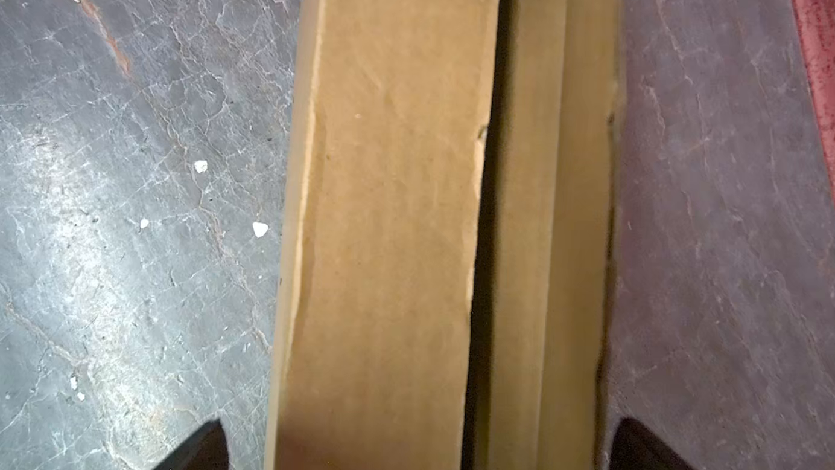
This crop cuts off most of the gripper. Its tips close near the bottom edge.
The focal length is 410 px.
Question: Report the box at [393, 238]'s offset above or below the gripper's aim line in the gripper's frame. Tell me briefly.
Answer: You'd move 34 mm up.

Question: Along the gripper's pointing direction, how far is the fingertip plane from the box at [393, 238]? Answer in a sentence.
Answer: Along the gripper's pointing direction, the box at [393, 238] lies ahead of the fingertips by 32 mm.

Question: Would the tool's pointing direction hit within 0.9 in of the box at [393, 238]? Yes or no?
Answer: No

